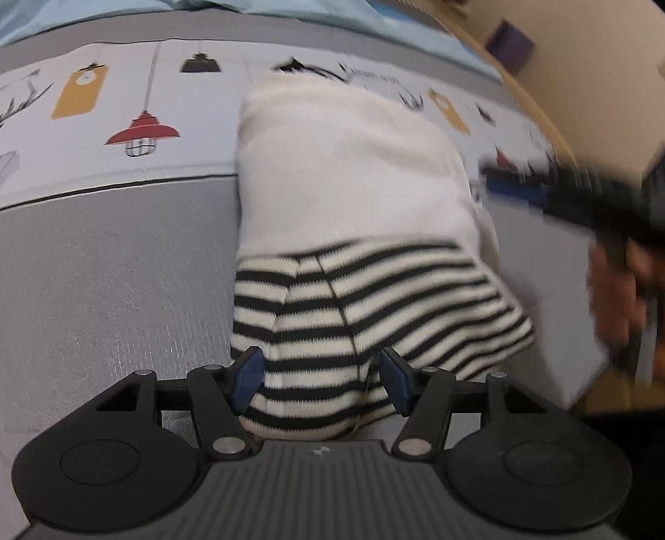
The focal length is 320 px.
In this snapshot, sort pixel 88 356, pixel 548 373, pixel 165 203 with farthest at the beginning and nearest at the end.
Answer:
pixel 548 373 → pixel 165 203 → pixel 88 356

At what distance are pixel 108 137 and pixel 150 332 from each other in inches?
8.37

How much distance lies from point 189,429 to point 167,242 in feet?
0.46

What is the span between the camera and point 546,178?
190 millimetres

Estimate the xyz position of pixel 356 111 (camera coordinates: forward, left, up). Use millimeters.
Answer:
(235, -20, 130)

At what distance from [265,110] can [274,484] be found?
234mm

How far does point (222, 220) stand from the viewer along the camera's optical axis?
24.9 centimetres

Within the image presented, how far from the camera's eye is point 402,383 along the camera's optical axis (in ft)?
0.33

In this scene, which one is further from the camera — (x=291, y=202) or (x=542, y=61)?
(x=542, y=61)

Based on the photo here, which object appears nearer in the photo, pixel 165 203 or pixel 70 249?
pixel 70 249

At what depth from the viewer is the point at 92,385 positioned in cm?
15.6

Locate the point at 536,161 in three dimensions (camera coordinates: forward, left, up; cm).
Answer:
(62.4, -50.4, 26.9)

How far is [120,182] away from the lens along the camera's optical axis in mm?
226

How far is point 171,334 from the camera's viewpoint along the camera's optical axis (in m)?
0.20

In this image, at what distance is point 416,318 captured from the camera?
19.5 cm

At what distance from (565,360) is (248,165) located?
466mm

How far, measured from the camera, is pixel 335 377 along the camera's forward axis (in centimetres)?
17.0

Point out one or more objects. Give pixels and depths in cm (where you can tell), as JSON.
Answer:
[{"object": "small folded garment", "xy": [345, 196], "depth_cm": 20.3}, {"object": "white printed band", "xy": [120, 120]}]
